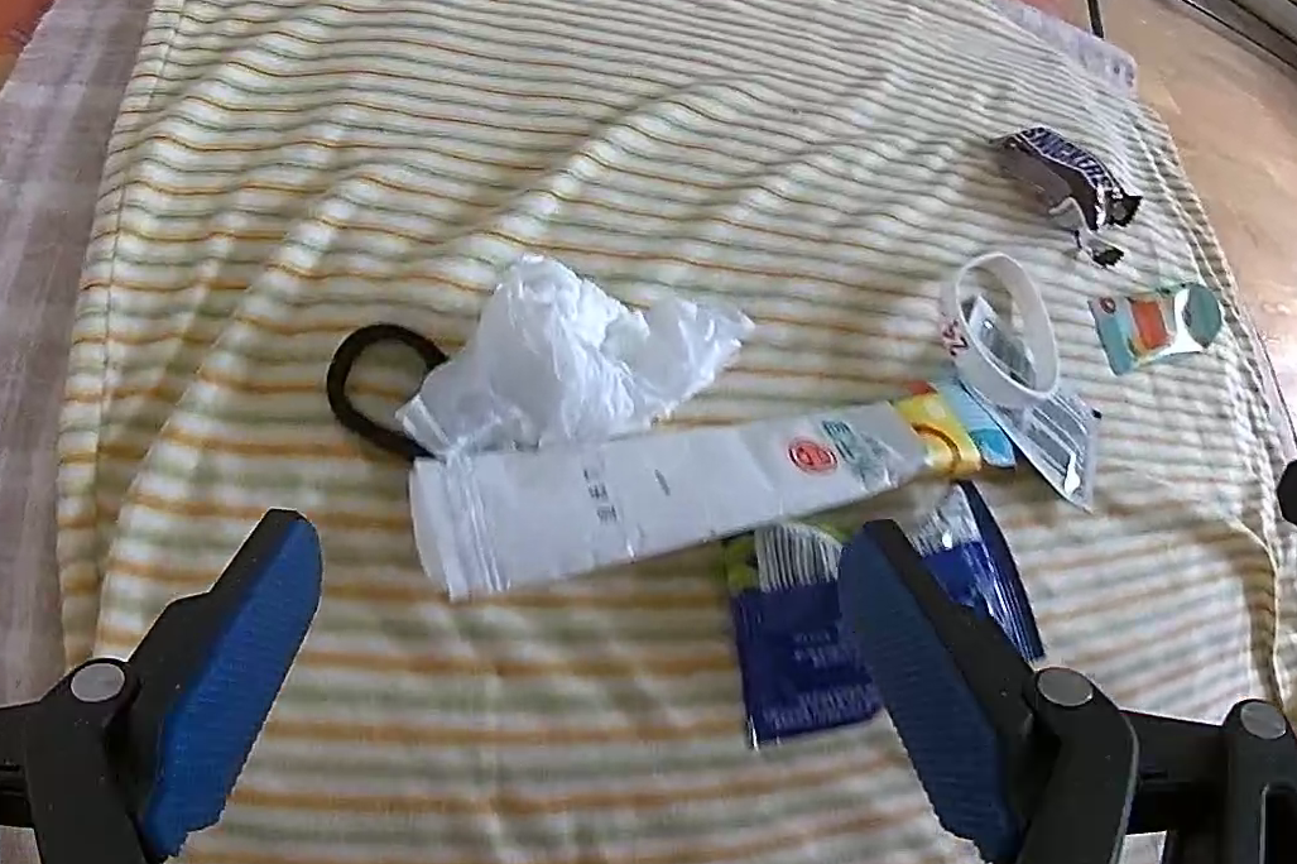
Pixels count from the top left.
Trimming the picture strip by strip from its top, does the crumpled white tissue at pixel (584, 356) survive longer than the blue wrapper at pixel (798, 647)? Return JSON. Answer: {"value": "no"}
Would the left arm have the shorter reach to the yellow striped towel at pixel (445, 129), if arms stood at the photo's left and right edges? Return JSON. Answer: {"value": "yes"}
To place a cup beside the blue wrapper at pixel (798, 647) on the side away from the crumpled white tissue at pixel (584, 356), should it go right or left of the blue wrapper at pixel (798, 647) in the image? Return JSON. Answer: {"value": "right"}
